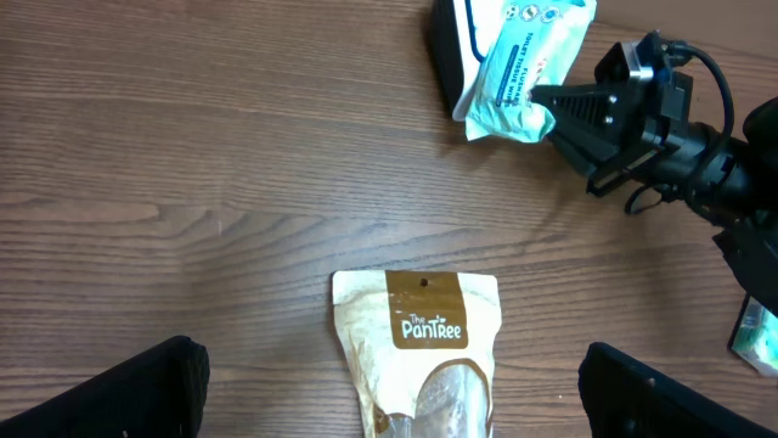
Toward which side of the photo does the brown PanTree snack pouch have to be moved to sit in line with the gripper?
left

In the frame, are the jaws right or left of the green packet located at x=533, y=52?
left

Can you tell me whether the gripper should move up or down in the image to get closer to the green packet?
up

